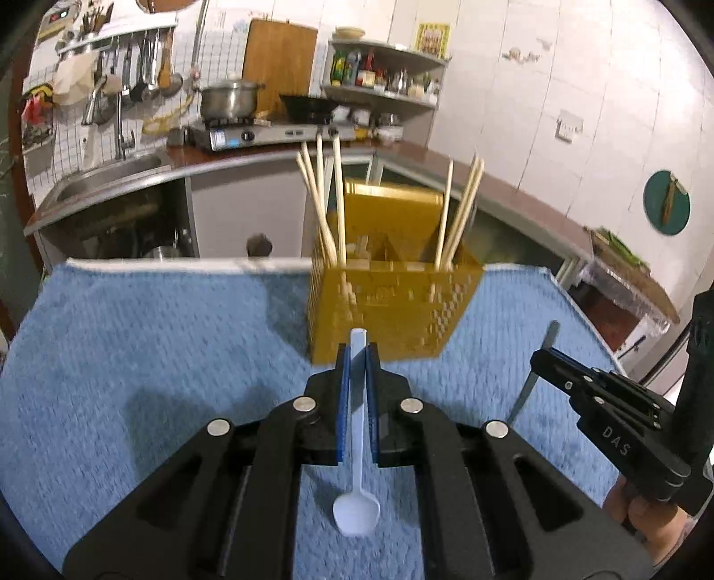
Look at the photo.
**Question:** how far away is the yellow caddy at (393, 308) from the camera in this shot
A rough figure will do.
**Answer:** 9 in

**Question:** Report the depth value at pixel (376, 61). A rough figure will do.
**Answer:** 50 in

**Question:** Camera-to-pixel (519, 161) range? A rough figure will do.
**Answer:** 49 in

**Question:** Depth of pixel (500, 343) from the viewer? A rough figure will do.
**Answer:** 14 in

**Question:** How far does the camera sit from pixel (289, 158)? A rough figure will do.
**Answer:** 41 in

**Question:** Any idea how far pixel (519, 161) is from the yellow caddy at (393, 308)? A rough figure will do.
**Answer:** 60 in

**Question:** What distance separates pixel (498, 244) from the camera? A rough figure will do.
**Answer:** 41 in

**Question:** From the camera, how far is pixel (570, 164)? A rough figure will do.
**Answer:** 41 in

